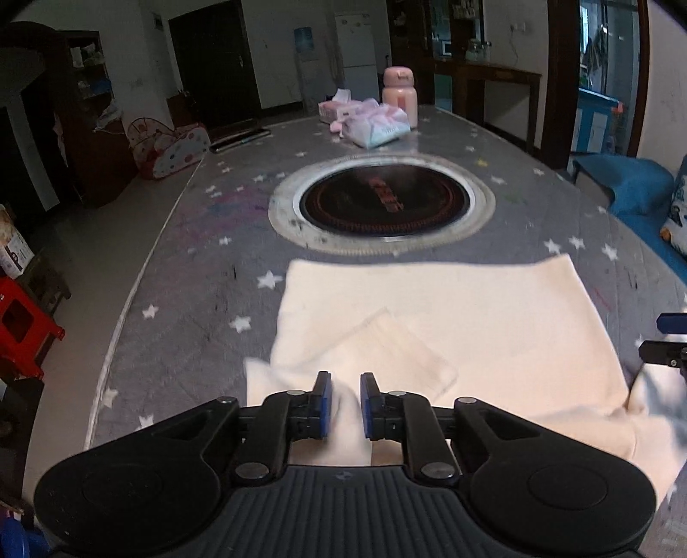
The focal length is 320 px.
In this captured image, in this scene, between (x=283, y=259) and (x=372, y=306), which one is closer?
(x=372, y=306)

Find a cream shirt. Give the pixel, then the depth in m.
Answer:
[450,326], 0.240 m

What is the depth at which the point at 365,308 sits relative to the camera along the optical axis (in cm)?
26.2

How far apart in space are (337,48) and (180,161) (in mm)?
2508

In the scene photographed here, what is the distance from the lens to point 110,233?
206.0 cm

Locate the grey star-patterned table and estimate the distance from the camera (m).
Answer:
(194, 267), 0.347 m

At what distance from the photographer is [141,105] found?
8.762 ft

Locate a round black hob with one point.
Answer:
(384, 205)

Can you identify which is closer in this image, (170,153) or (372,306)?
(372,306)

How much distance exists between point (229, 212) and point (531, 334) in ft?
1.36

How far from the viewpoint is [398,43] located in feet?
10.97

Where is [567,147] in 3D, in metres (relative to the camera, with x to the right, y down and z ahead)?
(1.790, -1.244, 1.879)

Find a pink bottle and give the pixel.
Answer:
(399, 96)

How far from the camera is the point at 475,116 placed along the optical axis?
254.6cm

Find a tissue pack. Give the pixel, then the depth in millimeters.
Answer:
[378, 126], 539 millimeters

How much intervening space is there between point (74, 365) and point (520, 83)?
324.1cm

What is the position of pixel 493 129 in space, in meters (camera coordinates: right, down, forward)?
(1.377, -1.603, 2.419)

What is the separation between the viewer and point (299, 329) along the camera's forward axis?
252mm

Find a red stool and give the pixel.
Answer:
[22,335]

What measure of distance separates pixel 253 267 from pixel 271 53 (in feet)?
15.17

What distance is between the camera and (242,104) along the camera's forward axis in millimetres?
3718

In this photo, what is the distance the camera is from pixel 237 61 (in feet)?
10.78

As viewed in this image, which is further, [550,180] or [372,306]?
[550,180]
